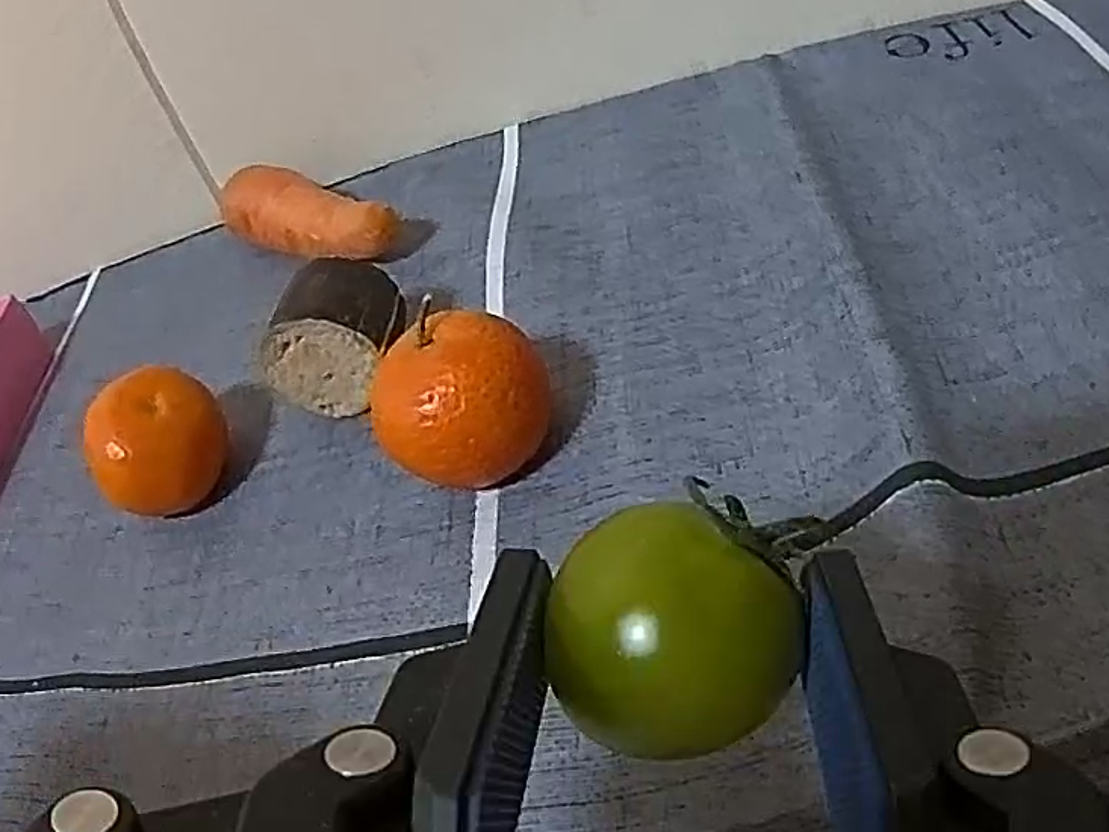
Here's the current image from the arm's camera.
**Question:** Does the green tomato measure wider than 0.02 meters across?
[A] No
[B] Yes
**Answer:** B

